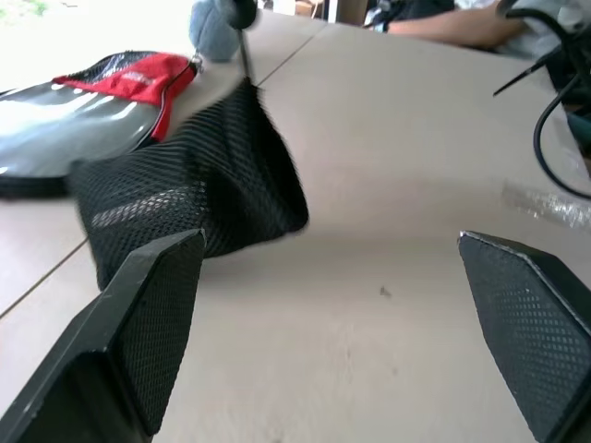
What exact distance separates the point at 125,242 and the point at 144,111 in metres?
0.20

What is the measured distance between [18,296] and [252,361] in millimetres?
137

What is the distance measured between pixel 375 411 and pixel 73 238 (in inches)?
8.34

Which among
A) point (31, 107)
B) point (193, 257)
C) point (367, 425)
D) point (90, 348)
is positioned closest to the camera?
point (90, 348)

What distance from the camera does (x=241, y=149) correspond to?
0.17 m

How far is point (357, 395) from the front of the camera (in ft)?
0.60

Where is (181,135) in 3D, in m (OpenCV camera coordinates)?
(-0.060, -0.045, 0.189)

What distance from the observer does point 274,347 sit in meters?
0.20

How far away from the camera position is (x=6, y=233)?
0.23 m

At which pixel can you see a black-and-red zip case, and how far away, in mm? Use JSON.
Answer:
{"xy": [83, 101], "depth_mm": 343}

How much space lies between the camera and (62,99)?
1.132 feet

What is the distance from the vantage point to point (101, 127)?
31.4 cm

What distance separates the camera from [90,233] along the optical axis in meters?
0.20

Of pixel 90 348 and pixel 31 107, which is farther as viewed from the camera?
pixel 31 107

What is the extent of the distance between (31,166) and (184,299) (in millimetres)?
250

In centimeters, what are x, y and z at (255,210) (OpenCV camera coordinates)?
(-2.0, -0.6, 18.0)

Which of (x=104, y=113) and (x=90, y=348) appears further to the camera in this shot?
(x=104, y=113)

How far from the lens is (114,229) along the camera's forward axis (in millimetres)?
191
